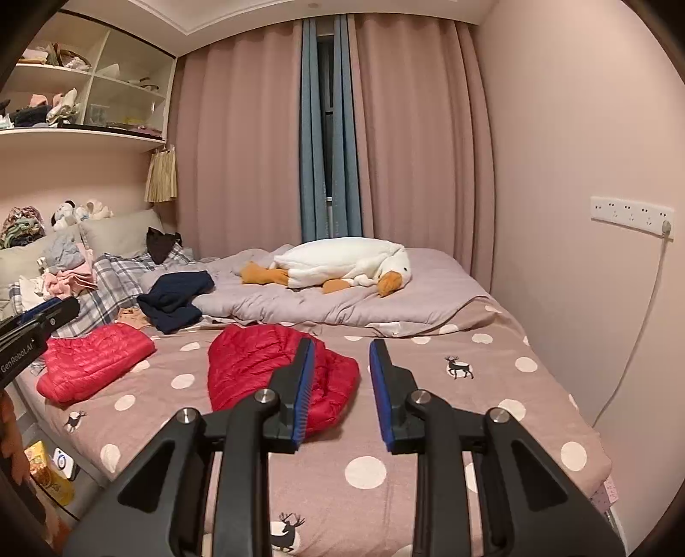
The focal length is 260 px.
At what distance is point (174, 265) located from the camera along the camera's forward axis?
4.113 ft

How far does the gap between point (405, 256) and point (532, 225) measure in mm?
664

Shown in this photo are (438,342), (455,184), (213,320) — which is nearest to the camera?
(438,342)

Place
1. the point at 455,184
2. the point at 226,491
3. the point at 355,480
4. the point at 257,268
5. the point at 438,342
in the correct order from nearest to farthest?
1. the point at 226,491
2. the point at 355,480
3. the point at 438,342
4. the point at 257,268
5. the point at 455,184

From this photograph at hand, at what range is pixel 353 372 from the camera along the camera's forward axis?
546 mm

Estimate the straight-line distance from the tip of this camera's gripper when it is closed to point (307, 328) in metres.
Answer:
0.656

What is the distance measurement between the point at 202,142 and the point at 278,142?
585 mm

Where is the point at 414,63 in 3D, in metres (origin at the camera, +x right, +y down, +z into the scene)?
(0.445, -1.326, 1.160)

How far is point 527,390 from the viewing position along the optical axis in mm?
423

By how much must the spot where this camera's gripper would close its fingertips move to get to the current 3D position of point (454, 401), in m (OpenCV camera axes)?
(0.223, 0.207, 0.318)

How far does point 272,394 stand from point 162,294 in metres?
1.000

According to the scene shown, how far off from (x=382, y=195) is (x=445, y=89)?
811mm

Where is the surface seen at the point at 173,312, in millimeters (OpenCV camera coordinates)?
(-622, 123, 814)

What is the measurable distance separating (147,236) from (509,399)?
1.757 metres

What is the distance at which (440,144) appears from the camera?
4.223ft

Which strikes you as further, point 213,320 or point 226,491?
point 213,320

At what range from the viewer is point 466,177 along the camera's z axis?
4.337 feet

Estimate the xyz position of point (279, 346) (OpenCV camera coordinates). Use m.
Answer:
(-0.124, 0.134, 0.498)

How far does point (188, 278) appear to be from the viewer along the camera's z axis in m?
0.968

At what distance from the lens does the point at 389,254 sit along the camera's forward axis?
41.37 inches

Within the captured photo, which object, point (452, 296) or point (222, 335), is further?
point (452, 296)

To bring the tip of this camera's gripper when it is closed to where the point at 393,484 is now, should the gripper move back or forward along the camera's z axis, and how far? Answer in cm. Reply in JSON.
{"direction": "forward", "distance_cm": 16.5}

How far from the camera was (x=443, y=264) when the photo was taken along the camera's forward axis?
1.208 meters

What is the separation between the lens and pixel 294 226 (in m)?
1.544

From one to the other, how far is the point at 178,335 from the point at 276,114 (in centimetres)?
137.6

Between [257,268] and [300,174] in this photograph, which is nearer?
[257,268]

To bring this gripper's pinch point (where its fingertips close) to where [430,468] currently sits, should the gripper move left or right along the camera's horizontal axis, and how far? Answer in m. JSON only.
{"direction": "right", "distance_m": 0.021}
